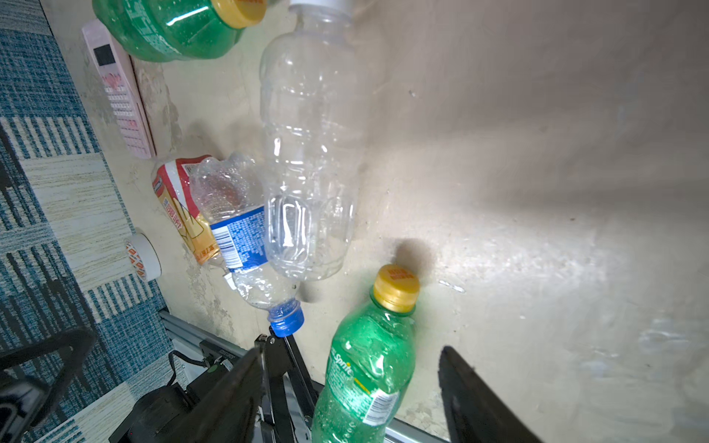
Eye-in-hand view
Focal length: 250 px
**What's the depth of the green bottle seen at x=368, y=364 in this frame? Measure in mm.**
164

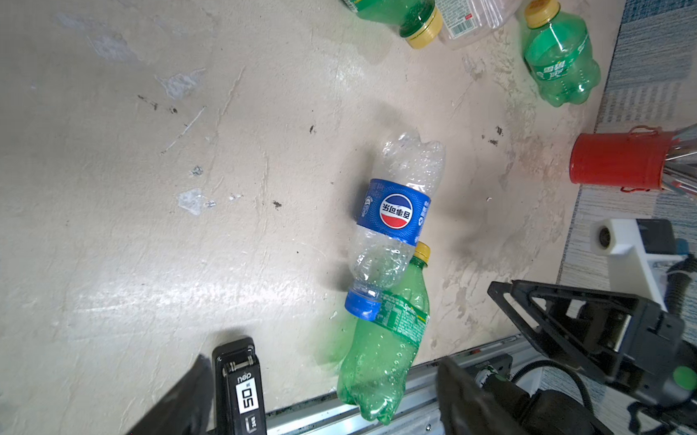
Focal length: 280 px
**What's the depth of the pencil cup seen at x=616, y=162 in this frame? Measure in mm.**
514

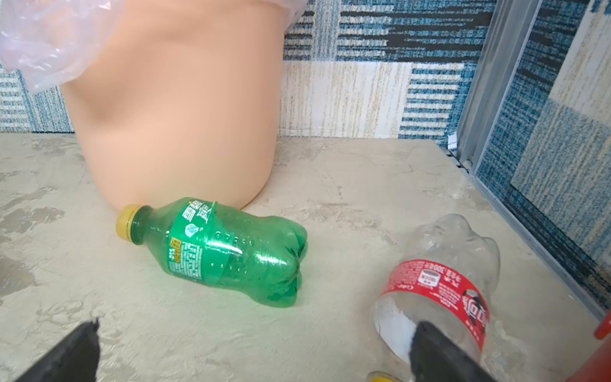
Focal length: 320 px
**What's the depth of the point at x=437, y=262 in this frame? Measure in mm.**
228

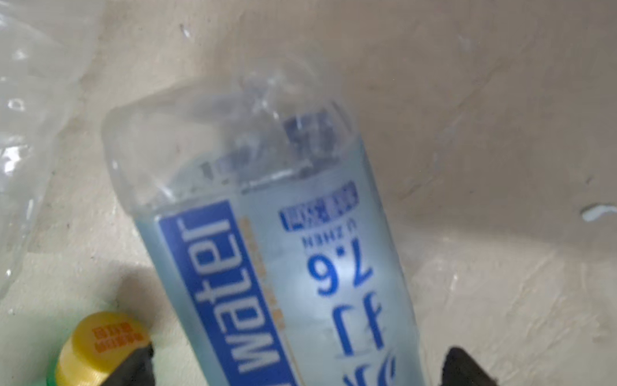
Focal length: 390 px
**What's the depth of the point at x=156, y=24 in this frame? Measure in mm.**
122

